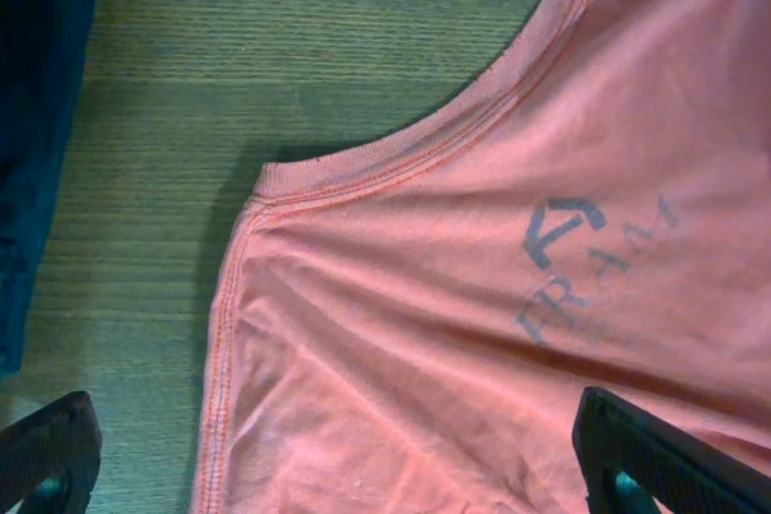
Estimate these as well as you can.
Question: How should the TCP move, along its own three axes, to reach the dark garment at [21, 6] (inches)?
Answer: Estimate: 4.3 inches to the left, 2.8 inches up and 4.6 inches forward.

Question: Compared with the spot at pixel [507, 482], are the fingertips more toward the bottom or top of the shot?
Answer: The fingertips are closer to the top edge than the spot at pixel [507, 482].

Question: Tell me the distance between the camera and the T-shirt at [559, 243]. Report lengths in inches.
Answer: Roughly 9.2 inches.

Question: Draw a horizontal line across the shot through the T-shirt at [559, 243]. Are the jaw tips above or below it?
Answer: The jaw tips appear below the T-shirt at [559, 243] in the shot.

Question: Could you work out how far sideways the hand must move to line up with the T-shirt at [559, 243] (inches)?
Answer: About 4.1 inches to the right, I think.

